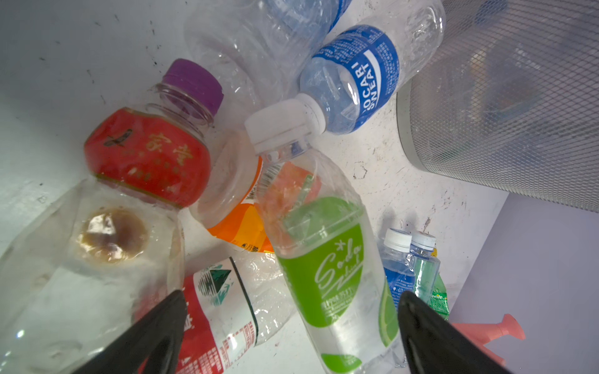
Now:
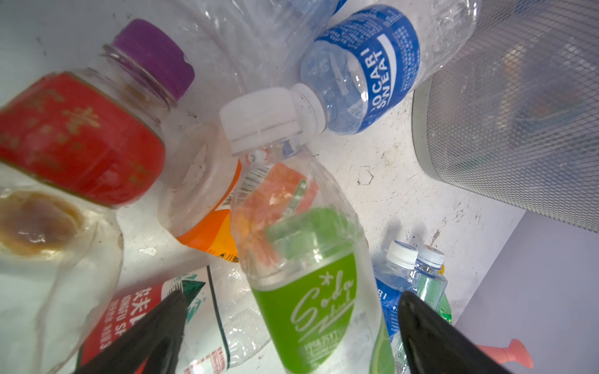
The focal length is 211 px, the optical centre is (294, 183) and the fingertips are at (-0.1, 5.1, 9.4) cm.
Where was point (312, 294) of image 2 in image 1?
[329, 258]
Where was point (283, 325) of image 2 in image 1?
[308, 285]
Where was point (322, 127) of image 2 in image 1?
[323, 128]
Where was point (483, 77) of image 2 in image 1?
[453, 77]
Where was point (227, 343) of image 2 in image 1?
[255, 319]
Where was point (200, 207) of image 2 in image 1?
[229, 201]
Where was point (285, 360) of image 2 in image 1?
[309, 318]
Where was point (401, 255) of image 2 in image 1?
[397, 240]
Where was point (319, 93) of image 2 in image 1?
[319, 100]
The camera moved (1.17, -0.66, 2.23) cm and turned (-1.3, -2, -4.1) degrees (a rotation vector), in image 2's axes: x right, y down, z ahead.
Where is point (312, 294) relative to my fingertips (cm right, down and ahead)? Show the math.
Match in image 1: (329, 258)
Lens distortion: small
Without the rotation = (329, 258) rotated by (1.3, 2, 4.1) degrees = (331, 256)
Shift in y = 256 - 294 = -38 px
Pixels from centre = 256 - 183 = 73 px
Depth = (focal length * move down - pixels from centre * move ahead) / shift = (211 * (-0.66) - 73 * 2.23) / (-38) = (-139.26 - 162.79) / (-38) = -302.05 / (-38) = 7.9 cm
Right of the camera ≈ 0.7 cm
Down from the camera ≈ 3.9 cm
From the fingertips = (right, down, depth) - fingertips = (0.7, 3.9, 7.9) - (-0.1, 5.1, 9.4) = (0.8, -1.2, -1.5) cm
If I closed now, would that point be between the fingertips? maybe
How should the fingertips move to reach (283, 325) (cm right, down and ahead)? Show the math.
Match in image 1: (308, 285)
Lens distortion: small
Without the rotation = (308, 285) rotated by (1.3, 2, 4.1) degrees = (308, 280)
Shift in y = 280 - 325 = -45 px
Pixels from centre = 280 - 183 = 97 px
Depth = (focal length * move down - pixels from centre * move ahead) / shift = (211 * (-0.66) - 97 * 2.23) / (-45) = (-139.26 - 216.31) / (-45) = -355.57 / (-45) = 7.9 cm
Right of the camera ≈ -0.4 cm
Down from the camera ≈ 5.0 cm
From the fingertips = (right, down, depth) - fingertips = (-0.4, 5.0, 7.9) - (-0.1, 5.1, 9.4) = (-0.3, -0.1, -1.5) cm
If I closed now, would that point be between the fingertips? yes
